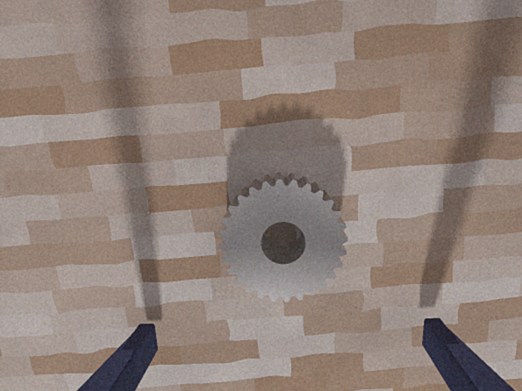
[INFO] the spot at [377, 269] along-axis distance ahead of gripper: 0.9 cm.
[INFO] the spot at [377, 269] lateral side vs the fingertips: Right.
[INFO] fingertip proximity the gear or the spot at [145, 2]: The gear.
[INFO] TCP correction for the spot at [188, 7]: 3.4 cm left, 11.5 cm up.
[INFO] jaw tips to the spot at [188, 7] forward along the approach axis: 0.9 cm.
